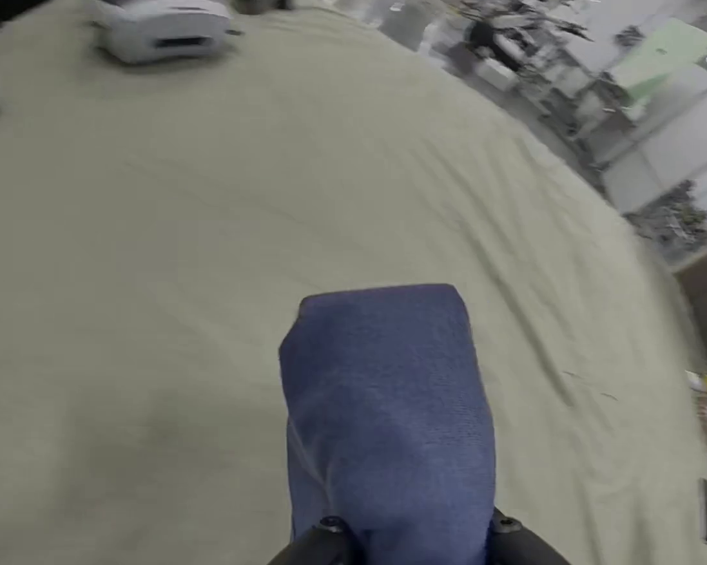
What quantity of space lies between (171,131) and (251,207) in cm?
14.0

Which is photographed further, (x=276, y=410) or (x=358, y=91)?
(x=358, y=91)

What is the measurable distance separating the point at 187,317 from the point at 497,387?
31.1 cm

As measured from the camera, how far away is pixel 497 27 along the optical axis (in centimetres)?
309.4

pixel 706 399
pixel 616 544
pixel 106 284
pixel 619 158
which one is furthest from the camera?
pixel 619 158

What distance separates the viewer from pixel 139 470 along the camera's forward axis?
0.636 ft

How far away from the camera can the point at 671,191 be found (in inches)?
82.44

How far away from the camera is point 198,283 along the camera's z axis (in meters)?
0.284

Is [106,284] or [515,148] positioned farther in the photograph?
[515,148]

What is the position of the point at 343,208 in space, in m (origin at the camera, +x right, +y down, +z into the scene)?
(-0.013, -0.082, 0.402)

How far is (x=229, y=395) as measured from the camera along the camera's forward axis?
0.812 feet

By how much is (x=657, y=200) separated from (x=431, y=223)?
9.706 ft

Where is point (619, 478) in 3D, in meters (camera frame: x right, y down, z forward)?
(0.378, 0.277, 0.375)

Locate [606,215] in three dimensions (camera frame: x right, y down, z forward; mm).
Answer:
(776, -245, 958)

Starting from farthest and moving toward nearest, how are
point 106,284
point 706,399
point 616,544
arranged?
1. point 706,399
2. point 616,544
3. point 106,284

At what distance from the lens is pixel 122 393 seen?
8.49 inches

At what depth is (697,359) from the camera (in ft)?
2.714

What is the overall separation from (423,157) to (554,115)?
4.289m

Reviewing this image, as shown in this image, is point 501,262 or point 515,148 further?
point 515,148

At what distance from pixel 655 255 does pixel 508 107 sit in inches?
89.12

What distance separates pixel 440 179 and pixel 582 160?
145.22 inches

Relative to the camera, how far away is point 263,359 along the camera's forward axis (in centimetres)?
27.4

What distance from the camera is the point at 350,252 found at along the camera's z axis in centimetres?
37.1
